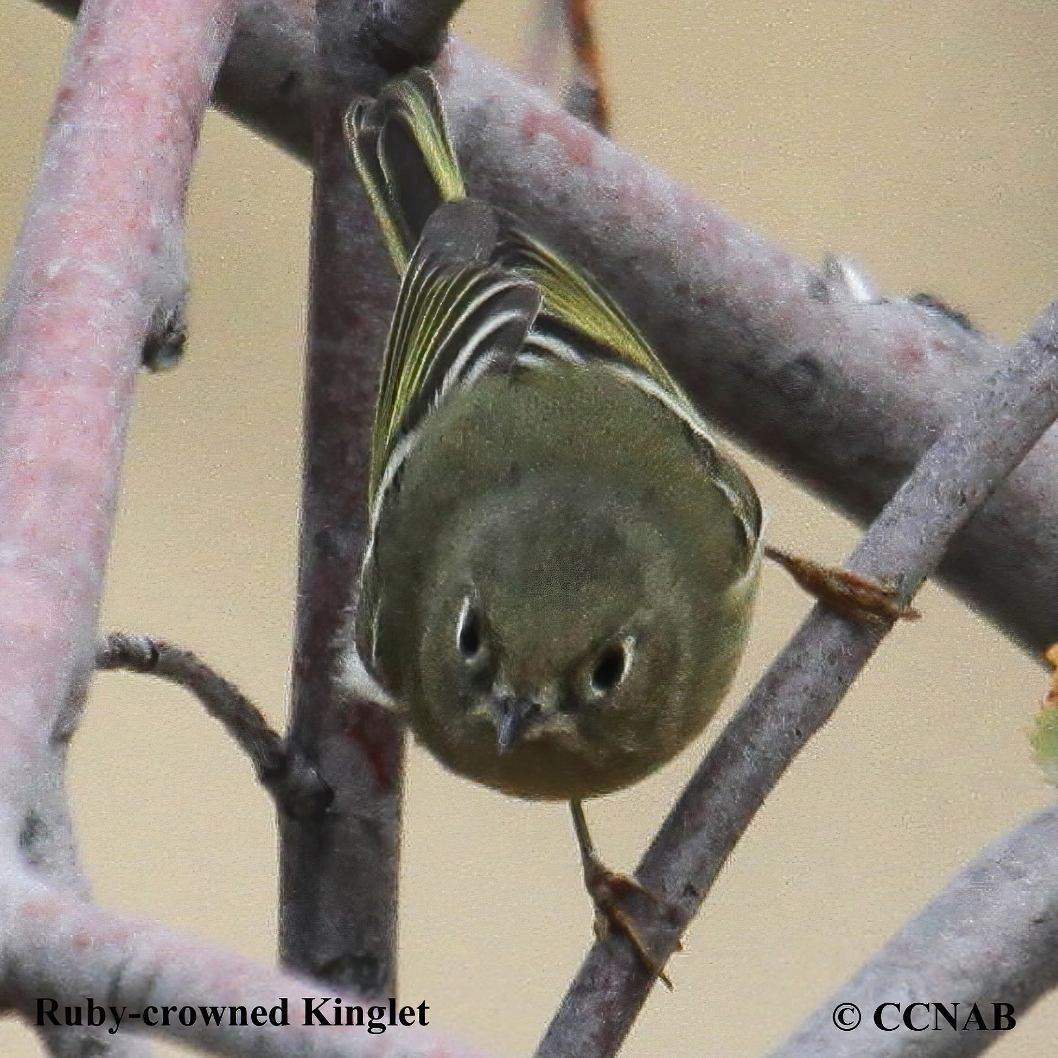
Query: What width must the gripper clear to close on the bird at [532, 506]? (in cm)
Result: 4.2 cm
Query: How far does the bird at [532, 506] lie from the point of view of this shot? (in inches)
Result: 13.0 in
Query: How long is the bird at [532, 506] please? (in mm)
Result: 106 mm
